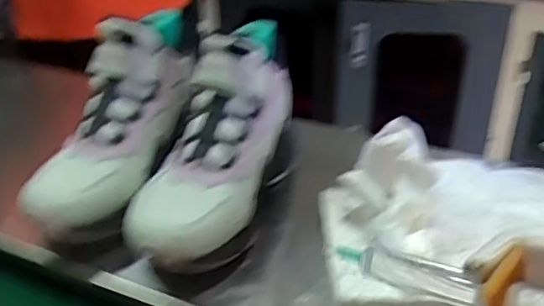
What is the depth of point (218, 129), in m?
0.407
